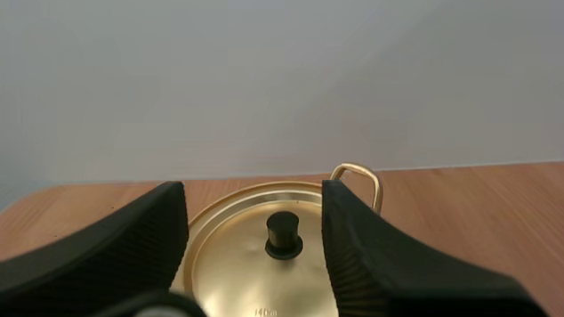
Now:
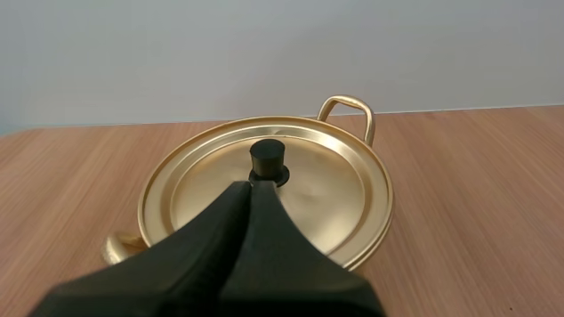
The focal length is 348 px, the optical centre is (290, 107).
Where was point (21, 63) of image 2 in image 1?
[53, 126]
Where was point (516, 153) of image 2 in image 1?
[524, 213]
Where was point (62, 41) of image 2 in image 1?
[91, 106]
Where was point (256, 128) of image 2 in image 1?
[270, 194]
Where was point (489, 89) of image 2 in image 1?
[495, 146]
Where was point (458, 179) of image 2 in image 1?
[467, 241]
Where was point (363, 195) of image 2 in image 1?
hidden
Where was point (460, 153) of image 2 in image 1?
[468, 213]
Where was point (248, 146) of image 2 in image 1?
[264, 217]
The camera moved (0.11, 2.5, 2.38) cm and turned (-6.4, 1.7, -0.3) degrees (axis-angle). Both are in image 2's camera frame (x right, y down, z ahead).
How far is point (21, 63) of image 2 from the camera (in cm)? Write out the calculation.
Same point in image 1: (53, 126)
Lens distortion: small
Without the rotation = (53, 126) rotated by (6.4, -1.7, 0.3) degrees = (37, 86)
Shift in y = 86 − 63 = 23 px
Pixels from centre = 86 − 107 = -21 px
Depth = (focal length × move down − pixels from centre × move ahead) ÷ shift = (348 × 2.5 − (-21) × 2.38) ÷ 23 = (870 − (-49.98)) ÷ 23 = 919.98 ÷ 23 = 40.0 cm
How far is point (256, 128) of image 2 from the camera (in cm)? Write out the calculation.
Same point in image 1: (270, 194)
Lens distortion: small
Without the rotation = (270, 194) rotated by (6.4, -1.7, 0.3) degrees = (260, 154)
Shift in y = 154 − 128 = 26 px
Pixels from centre = 154 − 107 = 47 px
Depth = (focal length × move down − pixels from centre × move ahead) ÷ shift = (348 × 2.5 − 47 × 2.38) ÷ 26 = (870 − 111.86) ÷ 26 = 758.14 ÷ 26 = 29.2 cm
